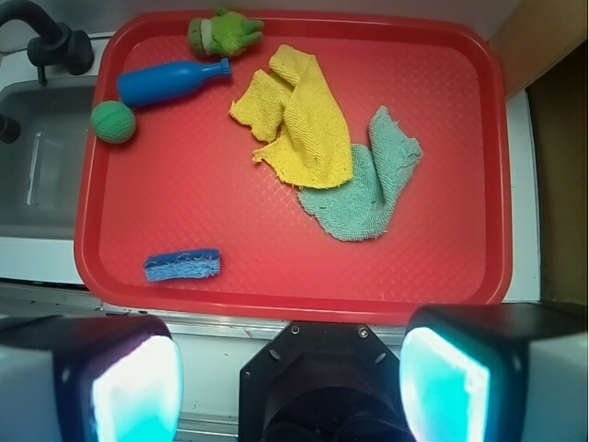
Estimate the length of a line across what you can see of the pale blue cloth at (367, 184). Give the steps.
True size ~ 12.3 cm
Endpoints: (325, 229), (411, 139)
Size in the image = sqrt((411 - 325)**2 + (229 - 139)**2) = 124 px
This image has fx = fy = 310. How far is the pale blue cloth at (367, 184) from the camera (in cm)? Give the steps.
Depth = focal length * true size / size in the image = 310 * 12.3 / 124 = 30.8 cm
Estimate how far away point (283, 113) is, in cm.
28.2
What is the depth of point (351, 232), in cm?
29.0
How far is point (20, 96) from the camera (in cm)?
34.8
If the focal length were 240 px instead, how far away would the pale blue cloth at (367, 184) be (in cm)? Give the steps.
Depth = focal length * true size / size in the image = 240 * 12.3 / 124 = 23.8 cm
